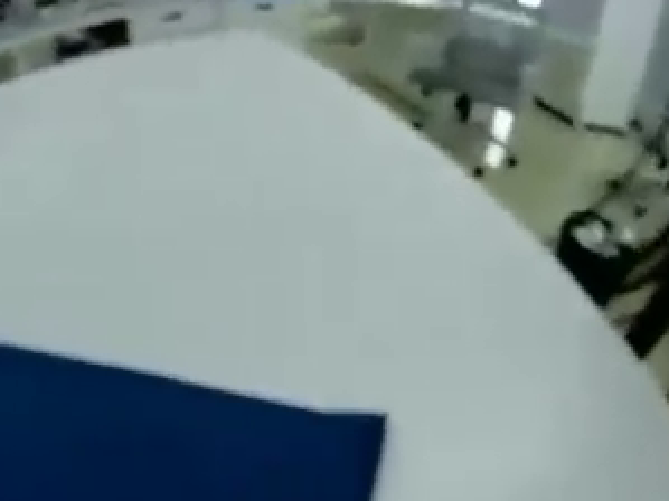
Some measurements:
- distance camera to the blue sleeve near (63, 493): 12.8 centimeters
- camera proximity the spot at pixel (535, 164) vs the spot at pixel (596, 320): the spot at pixel (596, 320)
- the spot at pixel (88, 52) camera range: 388.7 centimeters
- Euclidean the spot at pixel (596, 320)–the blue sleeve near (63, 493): 26.0 centimeters
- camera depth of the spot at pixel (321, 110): 44.2 centimeters
